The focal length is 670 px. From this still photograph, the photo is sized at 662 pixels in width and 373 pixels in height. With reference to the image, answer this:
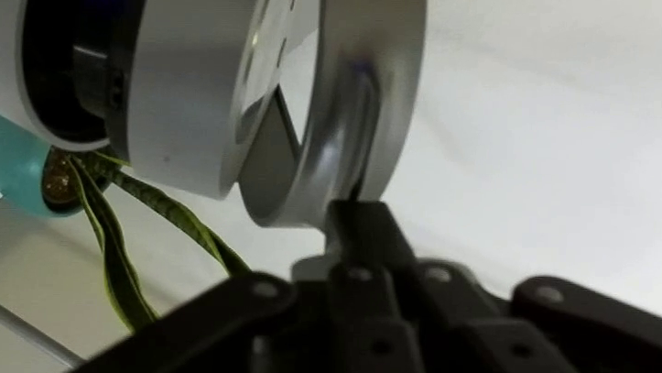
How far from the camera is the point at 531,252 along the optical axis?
822mm

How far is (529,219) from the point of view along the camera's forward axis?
799 millimetres

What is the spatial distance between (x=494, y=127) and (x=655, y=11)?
7.22 inches

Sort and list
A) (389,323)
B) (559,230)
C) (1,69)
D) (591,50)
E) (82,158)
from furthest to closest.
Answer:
(559,230)
(591,50)
(82,158)
(1,69)
(389,323)

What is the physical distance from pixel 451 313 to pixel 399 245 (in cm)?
3.0

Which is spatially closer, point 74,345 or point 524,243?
point 524,243

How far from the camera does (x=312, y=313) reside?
0.125m

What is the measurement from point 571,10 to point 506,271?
330mm

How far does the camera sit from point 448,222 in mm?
842

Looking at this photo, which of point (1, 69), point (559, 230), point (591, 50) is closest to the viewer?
point (1, 69)

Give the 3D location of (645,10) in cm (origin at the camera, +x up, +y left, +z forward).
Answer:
(15.7, -27.6, 63.7)

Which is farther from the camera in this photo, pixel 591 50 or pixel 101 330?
pixel 101 330

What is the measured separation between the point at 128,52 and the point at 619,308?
0.445ft

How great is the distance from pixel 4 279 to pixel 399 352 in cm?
130.4

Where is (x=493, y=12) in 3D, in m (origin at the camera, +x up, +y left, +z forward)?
(0.171, -0.157, 0.680)

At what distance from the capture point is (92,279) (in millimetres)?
1252

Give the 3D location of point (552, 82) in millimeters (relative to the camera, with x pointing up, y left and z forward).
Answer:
(104, -217, 700)

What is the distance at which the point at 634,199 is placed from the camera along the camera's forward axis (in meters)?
0.740

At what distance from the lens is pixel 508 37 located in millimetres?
689

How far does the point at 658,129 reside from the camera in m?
0.692

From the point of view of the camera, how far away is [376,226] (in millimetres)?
154

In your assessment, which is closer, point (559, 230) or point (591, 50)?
point (591, 50)
